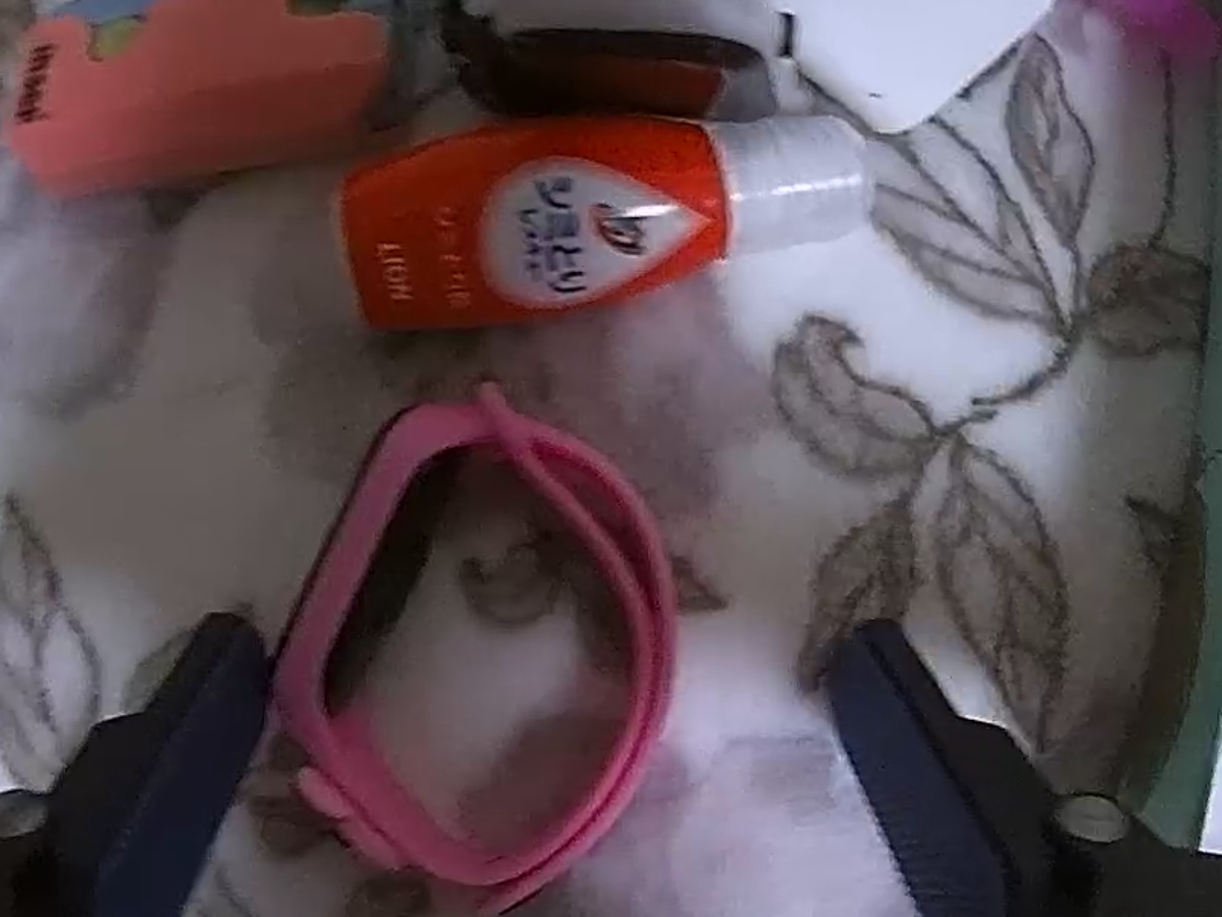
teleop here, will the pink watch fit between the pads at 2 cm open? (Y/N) N
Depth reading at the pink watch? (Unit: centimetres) 11.8
